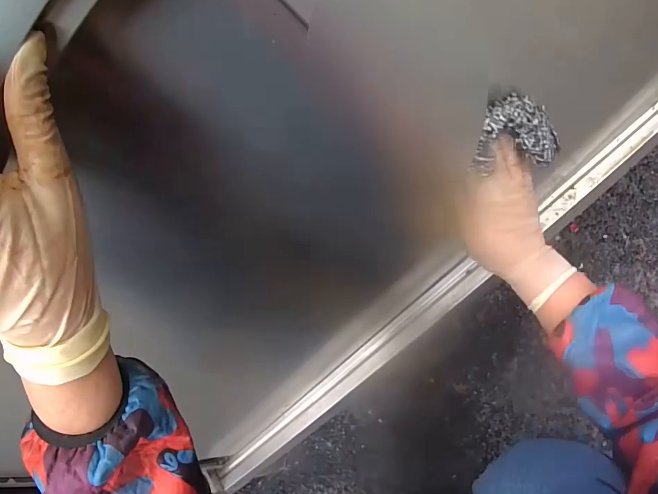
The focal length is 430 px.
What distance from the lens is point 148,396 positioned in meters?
0.20

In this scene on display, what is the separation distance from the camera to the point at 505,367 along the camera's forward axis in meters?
0.68

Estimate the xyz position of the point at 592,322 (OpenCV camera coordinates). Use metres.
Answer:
(0.222, 0.061, 0.305)

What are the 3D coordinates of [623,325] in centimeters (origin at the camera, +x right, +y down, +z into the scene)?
(25.2, 6.4, 29.7)

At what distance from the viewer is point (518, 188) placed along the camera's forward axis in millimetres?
352

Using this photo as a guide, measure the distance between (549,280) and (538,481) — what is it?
0.18m

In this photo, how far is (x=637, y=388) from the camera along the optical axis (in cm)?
26.2

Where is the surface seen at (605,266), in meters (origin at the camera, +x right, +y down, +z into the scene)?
(0.470, 0.024, 0.616)

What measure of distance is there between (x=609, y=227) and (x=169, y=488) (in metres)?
0.74

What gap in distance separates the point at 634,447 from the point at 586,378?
0.251 ft

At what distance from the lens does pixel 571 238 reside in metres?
0.66

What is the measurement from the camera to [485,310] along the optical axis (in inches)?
28.65

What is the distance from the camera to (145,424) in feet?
0.60

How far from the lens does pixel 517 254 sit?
1.164 ft

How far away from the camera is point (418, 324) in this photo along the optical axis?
1.928 feet
